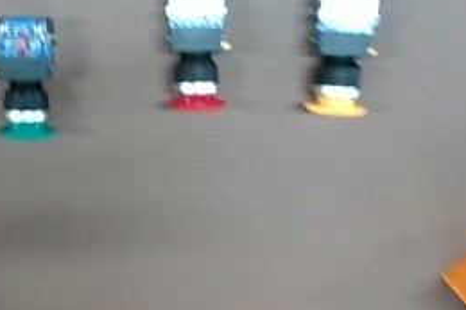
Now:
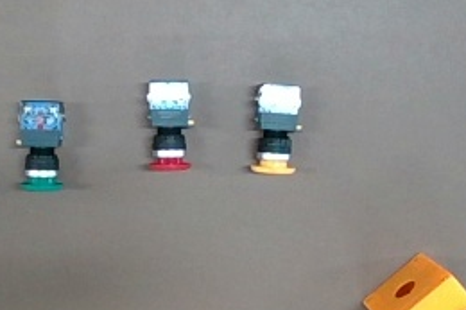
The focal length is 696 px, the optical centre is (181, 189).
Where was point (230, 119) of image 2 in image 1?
[278, 40]
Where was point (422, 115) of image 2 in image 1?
out of view
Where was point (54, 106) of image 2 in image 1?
[39, 24]
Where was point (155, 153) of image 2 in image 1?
[176, 87]
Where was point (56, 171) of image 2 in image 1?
[45, 112]
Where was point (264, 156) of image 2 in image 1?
[323, 91]
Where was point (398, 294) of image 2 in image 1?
out of view
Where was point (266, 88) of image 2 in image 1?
out of view
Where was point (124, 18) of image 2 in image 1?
out of view
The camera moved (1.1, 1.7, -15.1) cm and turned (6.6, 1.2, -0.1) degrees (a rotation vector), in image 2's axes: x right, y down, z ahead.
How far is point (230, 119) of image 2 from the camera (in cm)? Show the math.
In image 1: (278, 40)
Lens distortion: small
Without the rotation = (278, 40) rotated by (-6.6, -1.2, 0.1) degrees = (262, 123)
Parallax in x = 262 - 230 = 32 px
Pixels from centre = 262 - 181 = 81 px
Depth = (focal length * move right - pixels from centre * move ahead) / parallax = (696 * 1.1 - 81 * (-15.1)) / 32 = (765.6 - (-1223.1)) / 32 = 1988.7 / 32 = 62.1 cm
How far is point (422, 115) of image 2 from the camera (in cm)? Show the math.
In image 1: out of view, so can't triangulate
Depth by eye: about 62.7 cm
